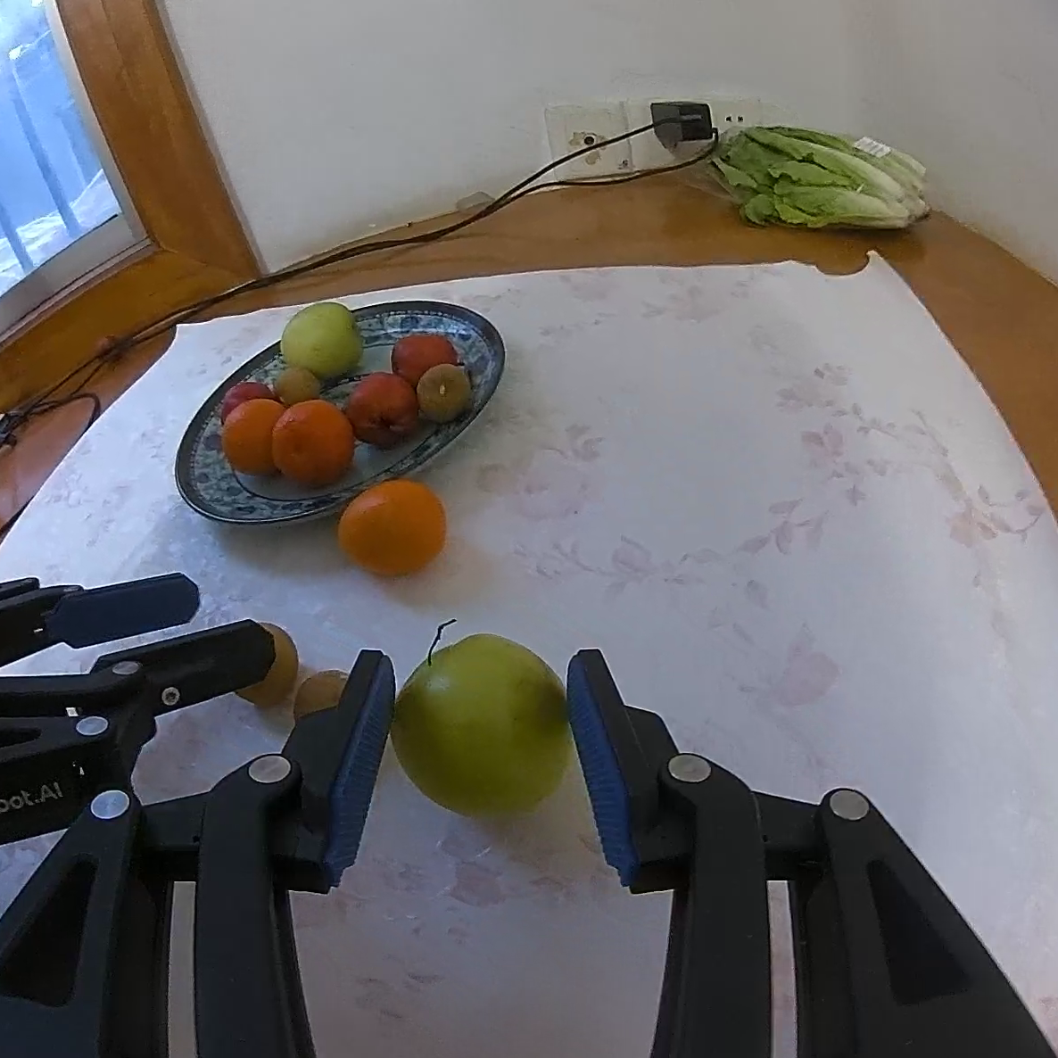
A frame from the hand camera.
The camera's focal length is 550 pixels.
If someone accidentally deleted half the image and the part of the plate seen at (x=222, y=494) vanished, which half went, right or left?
Left
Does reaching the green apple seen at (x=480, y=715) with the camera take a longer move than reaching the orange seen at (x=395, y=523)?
No
